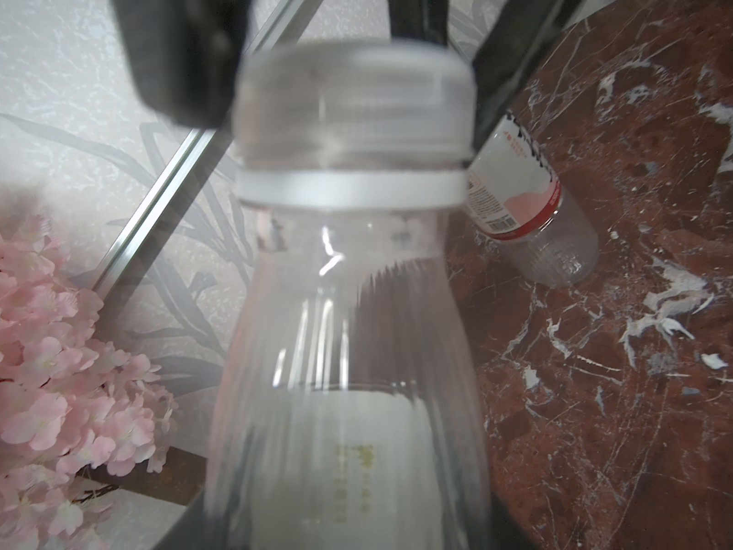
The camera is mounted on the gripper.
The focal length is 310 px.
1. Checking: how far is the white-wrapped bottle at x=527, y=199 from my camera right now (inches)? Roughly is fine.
It's roughly 10 in from the lens.
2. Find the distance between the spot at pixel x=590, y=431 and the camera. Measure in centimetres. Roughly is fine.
I'd say 26 cm.
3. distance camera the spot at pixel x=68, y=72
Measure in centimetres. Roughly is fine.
Its depth is about 41 cm.
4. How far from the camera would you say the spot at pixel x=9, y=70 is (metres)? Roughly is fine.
The camera is 0.38 m from the spot at pixel x=9, y=70.
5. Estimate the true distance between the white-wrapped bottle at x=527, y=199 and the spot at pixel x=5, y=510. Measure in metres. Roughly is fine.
The distance is about 0.48 m.
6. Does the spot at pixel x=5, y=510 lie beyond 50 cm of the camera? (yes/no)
No.
